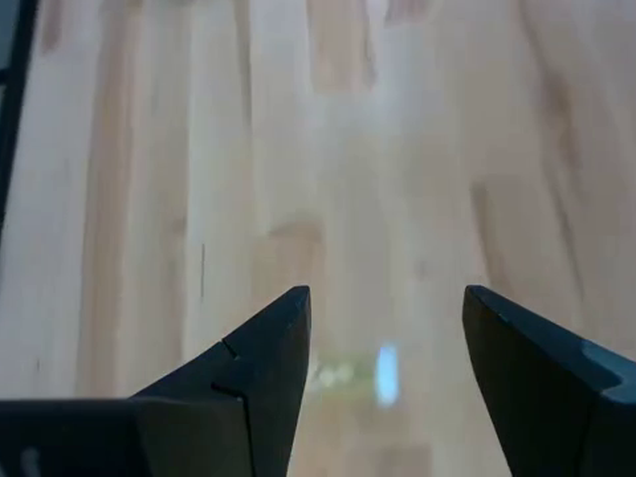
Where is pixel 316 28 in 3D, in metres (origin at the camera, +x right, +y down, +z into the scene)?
(-0.001, -0.148, 0.300)

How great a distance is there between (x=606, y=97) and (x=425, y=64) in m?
0.109

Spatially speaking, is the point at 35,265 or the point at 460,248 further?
the point at 35,265

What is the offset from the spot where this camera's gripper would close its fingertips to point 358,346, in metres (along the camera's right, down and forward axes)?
(0.002, 0.041, 0.124)

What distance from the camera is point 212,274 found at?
0.267 meters

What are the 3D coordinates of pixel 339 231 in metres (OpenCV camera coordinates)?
(0.014, -0.004, 0.254)

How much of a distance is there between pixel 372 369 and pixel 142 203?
185 mm

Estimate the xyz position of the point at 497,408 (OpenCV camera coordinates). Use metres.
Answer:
(0.037, 0.035, 0.086)

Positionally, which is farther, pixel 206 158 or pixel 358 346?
pixel 206 158

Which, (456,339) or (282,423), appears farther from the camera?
(456,339)

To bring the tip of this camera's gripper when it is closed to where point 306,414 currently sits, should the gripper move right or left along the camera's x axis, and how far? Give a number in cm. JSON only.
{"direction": "left", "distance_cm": 2.6}

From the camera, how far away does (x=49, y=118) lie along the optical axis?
13.35 inches

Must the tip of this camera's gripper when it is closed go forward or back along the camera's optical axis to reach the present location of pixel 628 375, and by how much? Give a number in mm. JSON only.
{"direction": "back", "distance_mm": 48}

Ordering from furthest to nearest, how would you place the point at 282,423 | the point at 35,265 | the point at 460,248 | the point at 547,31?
the point at 35,265
the point at 547,31
the point at 460,248
the point at 282,423

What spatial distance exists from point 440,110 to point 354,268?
4.37 inches

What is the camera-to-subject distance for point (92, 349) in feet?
0.900

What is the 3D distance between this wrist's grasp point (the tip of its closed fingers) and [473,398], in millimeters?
133

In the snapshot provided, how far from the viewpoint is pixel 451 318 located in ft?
0.733

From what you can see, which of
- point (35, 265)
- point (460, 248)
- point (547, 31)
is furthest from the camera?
point (35, 265)

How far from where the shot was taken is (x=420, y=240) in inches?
9.43

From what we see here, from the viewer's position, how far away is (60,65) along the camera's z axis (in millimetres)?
353

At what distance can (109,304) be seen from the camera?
280mm

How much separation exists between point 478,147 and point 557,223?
62mm

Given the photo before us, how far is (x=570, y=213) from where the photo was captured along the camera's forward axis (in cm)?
22.1

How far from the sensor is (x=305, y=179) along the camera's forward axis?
0.269 m

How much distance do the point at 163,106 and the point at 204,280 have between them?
0.135 meters
